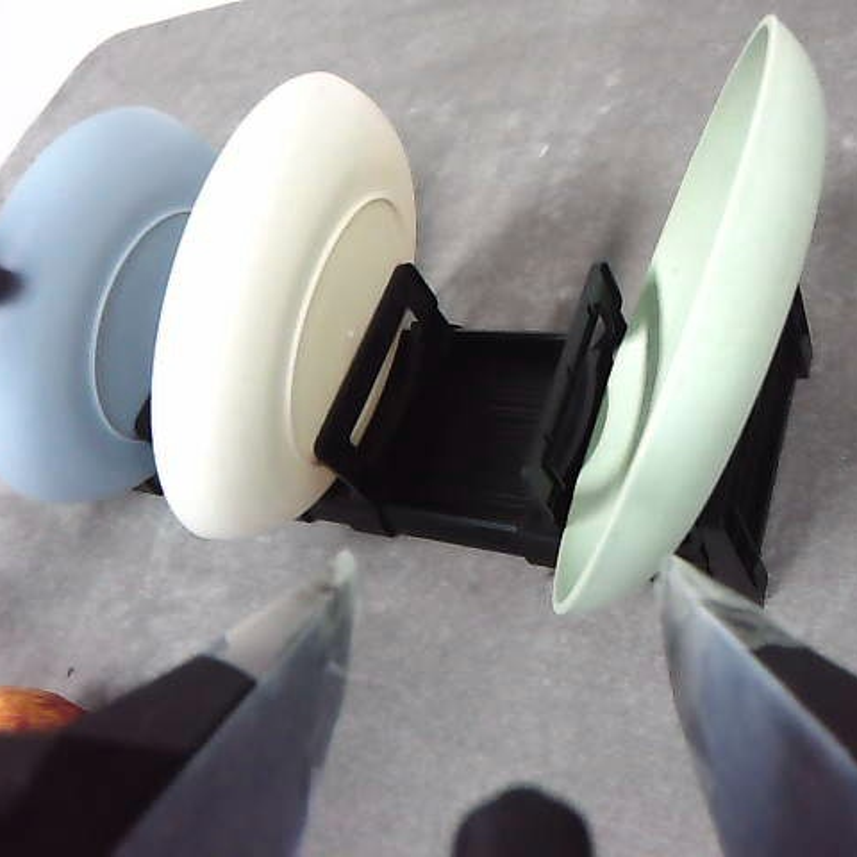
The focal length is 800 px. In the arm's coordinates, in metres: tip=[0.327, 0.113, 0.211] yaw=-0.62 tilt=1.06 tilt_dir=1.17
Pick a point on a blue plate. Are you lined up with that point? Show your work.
Blue plate: at (90, 224)
Spot straight below the gripper: (706, 823)
Offset right in the image ~ -0.197 m
Offset up in the image ~ 0.207 m
Image right, in the arm's axes = (cos(yaw), sin(yaw)) = (cos(-0.62), sin(-0.62)) = (0.814, -0.581)
Image up, in the arm's axes = (-sin(yaw), cos(yaw)) = (0.581, 0.814)
Move = offset right * image right + offset up * image up = -0.197 * (0.814, -0.581) + 0.207 * (0.581, 0.814) = (-0.040, 0.283) m
New position = tip + move = (0.327, 0.113) + (-0.040, 0.283) = (0.287, 0.396) m
Distance to move = sqrt((-0.040)**2 + 0.283**2) = 0.286 m
Lined up (within 0.02 m)? 0.286 >= 0.02, so no
